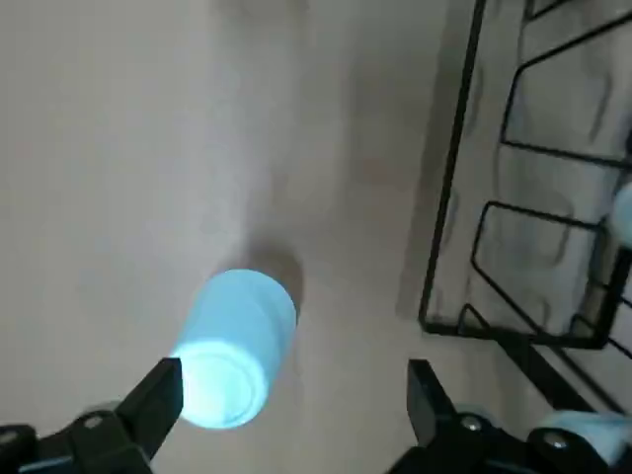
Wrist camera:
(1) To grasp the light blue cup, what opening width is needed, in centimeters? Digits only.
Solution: 5.6
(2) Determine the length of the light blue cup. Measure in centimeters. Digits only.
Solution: 9.8
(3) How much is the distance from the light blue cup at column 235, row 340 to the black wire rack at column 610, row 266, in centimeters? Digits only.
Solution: 25.9
